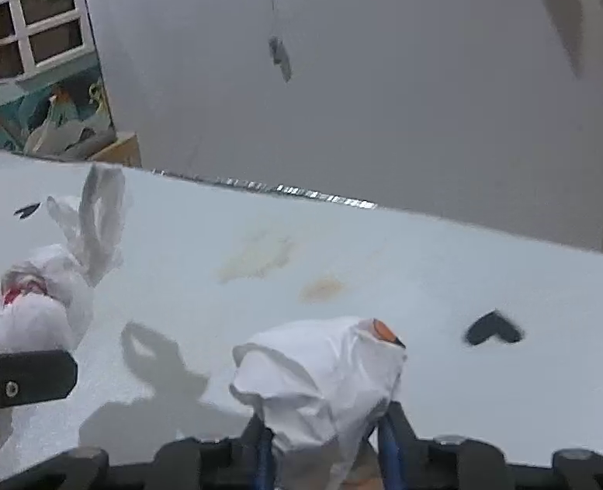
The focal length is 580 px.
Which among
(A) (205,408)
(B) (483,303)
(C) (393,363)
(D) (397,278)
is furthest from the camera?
(D) (397,278)

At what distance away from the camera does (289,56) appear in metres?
1.005

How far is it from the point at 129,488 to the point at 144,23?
1242mm

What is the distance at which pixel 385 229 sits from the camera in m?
0.360

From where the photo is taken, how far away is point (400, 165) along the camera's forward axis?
0.991 meters

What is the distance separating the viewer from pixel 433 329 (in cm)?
27.4

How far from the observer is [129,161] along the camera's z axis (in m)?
1.385

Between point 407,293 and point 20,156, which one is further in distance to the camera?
point 20,156

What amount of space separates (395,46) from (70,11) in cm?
80.6

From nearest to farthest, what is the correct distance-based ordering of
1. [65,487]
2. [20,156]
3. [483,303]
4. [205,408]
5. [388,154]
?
[65,487] < [205,408] < [483,303] < [20,156] < [388,154]

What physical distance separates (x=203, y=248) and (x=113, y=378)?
124 mm

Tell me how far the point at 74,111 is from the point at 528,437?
1.321m

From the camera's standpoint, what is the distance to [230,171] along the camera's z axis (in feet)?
4.081

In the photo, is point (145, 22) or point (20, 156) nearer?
point (20, 156)

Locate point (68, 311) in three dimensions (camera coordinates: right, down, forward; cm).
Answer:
(-9.3, 2.6, 21.7)

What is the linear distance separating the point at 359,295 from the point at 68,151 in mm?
1185

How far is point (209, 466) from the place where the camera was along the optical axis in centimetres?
9.7

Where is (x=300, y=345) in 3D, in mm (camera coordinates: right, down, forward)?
(0, 22, 125)

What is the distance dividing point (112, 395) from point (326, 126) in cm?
83.2

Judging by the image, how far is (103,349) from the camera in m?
0.306

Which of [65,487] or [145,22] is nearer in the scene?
[65,487]

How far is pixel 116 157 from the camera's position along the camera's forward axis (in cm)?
136.7

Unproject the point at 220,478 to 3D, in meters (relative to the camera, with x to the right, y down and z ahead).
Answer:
(-0.015, 0.041, 0.095)
